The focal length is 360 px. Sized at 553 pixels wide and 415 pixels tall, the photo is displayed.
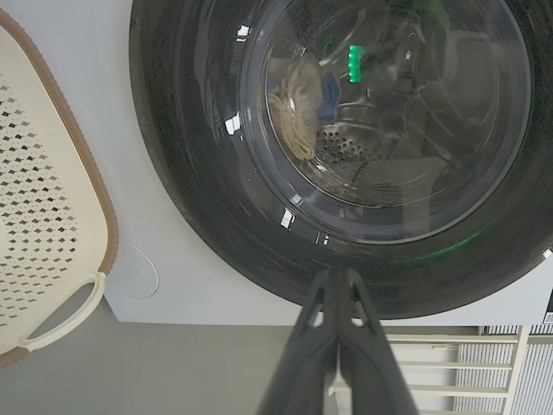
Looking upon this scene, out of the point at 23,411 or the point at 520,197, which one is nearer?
the point at 520,197

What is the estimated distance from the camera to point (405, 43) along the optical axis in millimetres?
347

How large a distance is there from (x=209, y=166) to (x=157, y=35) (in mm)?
127

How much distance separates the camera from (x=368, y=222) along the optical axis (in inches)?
16.67

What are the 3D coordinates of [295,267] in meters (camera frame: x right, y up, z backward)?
(0.022, -0.072, -0.422)

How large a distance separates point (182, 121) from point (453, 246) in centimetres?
31.2

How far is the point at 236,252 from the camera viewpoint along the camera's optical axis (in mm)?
428

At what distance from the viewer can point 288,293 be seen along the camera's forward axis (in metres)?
0.432

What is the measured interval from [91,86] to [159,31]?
12.9 centimetres

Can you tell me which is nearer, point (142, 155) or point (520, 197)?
point (520, 197)

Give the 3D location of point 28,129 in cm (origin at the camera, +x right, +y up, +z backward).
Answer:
(-25.8, 8.2, -42.4)

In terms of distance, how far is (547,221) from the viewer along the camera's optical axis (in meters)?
0.306

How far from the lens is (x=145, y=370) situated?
0.710 meters

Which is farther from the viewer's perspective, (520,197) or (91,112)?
(91,112)

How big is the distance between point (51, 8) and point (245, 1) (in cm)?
20.5

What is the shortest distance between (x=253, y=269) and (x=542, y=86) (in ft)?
1.168

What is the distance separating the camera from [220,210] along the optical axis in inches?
16.09

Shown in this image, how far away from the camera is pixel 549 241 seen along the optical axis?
30.7cm

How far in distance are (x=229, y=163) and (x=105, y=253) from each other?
18.5cm

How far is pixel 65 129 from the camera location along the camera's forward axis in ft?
1.371

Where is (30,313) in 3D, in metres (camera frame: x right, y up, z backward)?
(-0.235, -0.103, -0.383)
